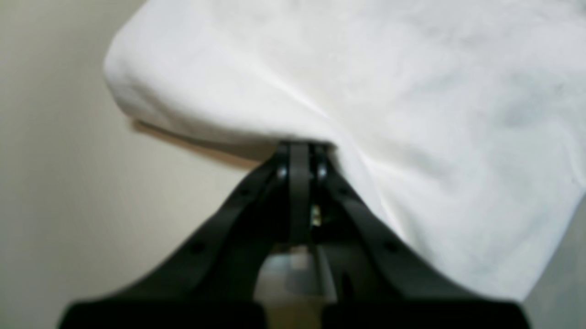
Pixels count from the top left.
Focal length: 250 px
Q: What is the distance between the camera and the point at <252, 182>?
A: 3.6 inches
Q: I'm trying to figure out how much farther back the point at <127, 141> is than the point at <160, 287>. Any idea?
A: 3.3 inches
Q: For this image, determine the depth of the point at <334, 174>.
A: 3.9 inches
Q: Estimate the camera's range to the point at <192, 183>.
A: 5.2 inches
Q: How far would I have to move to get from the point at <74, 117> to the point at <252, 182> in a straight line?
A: 4.7 inches
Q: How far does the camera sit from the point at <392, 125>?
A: 5.5 inches
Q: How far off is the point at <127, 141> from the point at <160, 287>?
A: 4.4 inches
